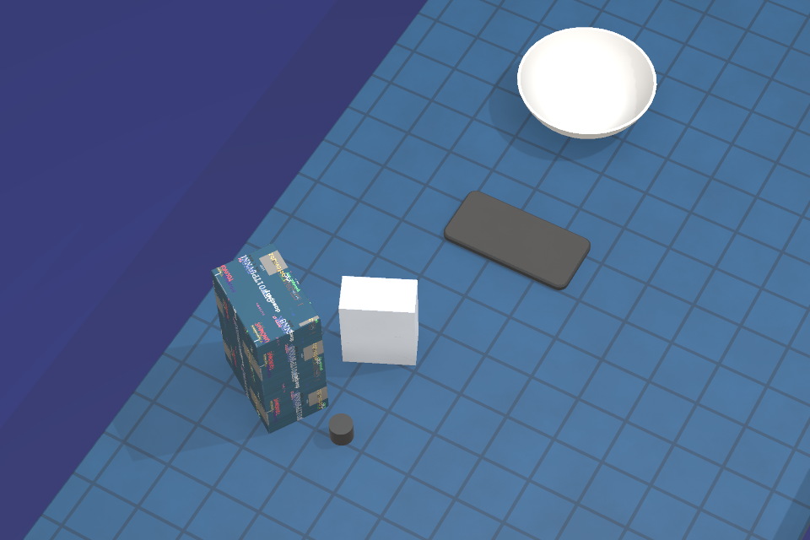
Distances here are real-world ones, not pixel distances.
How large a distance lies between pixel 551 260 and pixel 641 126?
207mm

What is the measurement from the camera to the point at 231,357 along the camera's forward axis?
1910mm

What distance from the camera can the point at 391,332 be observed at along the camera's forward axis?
189.1cm

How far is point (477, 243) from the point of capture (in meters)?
2.010

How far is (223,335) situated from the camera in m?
1.902

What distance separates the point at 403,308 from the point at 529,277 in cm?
18.5

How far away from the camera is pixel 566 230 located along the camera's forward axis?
2.017 meters

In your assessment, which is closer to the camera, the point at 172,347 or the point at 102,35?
the point at 172,347

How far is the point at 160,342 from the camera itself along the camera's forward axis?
269.6cm

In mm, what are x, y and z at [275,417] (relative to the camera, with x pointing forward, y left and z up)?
(1877, 123, -140)

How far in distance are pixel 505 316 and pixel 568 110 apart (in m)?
0.270

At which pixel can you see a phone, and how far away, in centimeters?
[517, 240], 201.1 centimeters

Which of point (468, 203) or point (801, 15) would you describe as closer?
point (468, 203)

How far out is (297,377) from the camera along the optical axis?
72.52 inches

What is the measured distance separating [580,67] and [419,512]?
1.845 feet

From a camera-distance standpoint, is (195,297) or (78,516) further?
(195,297)

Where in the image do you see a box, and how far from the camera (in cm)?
[379, 320], 187.4 cm

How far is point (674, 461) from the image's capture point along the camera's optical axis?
6.143 ft

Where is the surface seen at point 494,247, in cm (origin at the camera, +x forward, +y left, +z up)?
(200.6, -9.1, 2.3)
